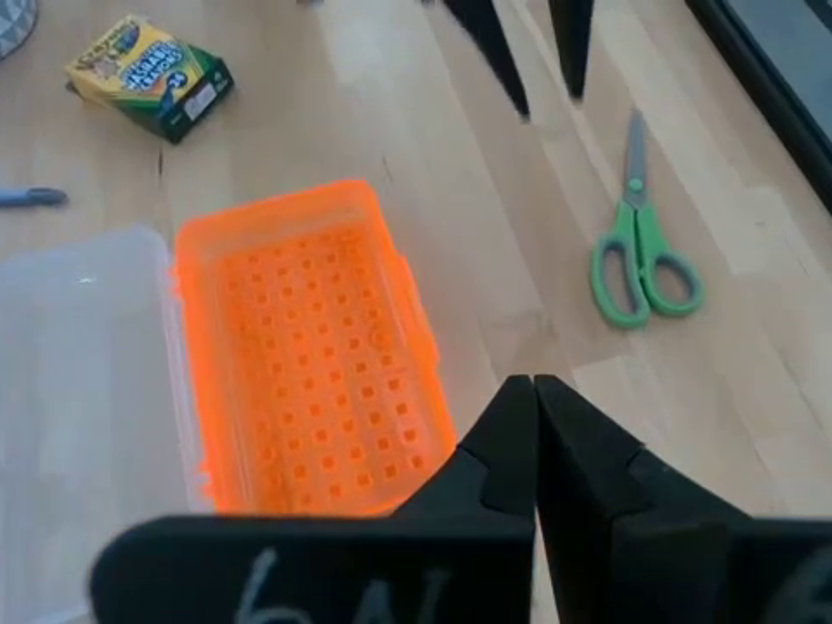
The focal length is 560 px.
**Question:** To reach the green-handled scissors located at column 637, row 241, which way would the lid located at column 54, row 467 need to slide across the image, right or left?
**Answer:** right

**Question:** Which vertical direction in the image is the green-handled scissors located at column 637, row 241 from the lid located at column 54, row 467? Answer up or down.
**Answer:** up

